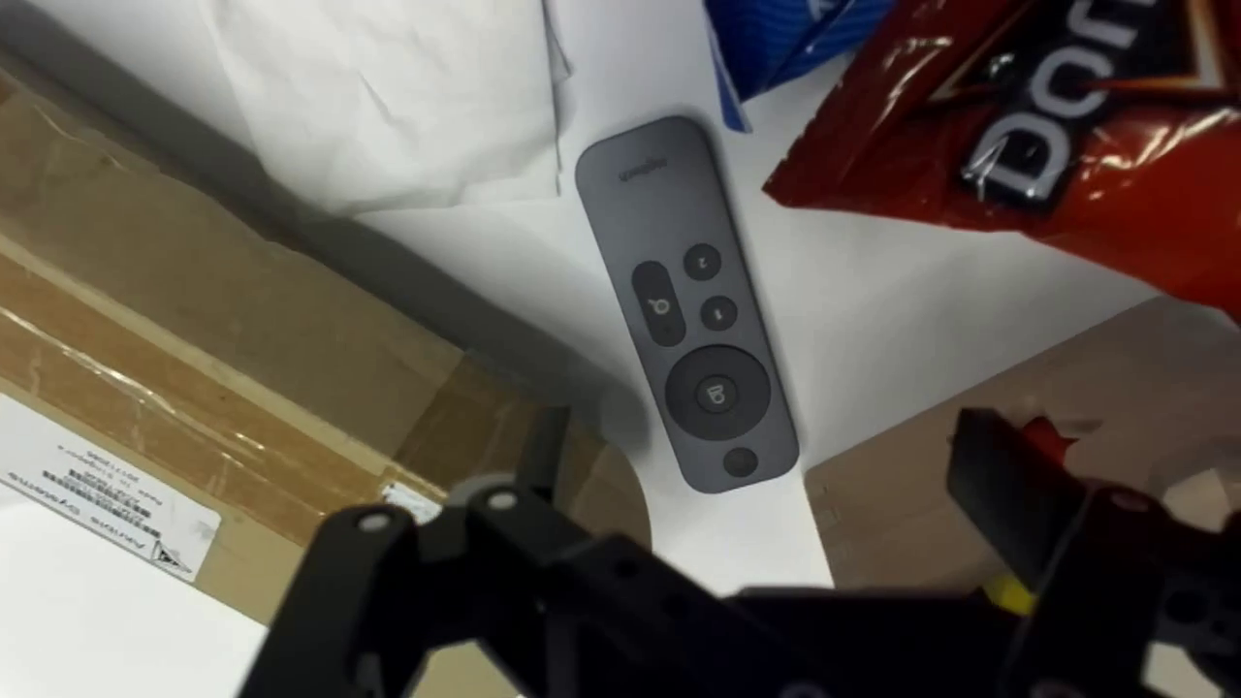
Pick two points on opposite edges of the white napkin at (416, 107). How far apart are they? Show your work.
True size ≈ 10.3 cm
Endpoints: (238, 107), (553, 107)
Size in the image = 553 − 238 = 315 px
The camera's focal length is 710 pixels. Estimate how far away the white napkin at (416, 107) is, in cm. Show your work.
Depth = focal length × true size / size in the image = 710 × 10.3 / 315 = 23.2 cm
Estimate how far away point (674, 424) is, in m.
0.269
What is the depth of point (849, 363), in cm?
26.2
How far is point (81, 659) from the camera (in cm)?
34.0
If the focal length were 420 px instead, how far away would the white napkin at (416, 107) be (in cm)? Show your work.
Depth = focal length × true size / size in the image = 420 × 10.3 / 315 = 13.7 cm
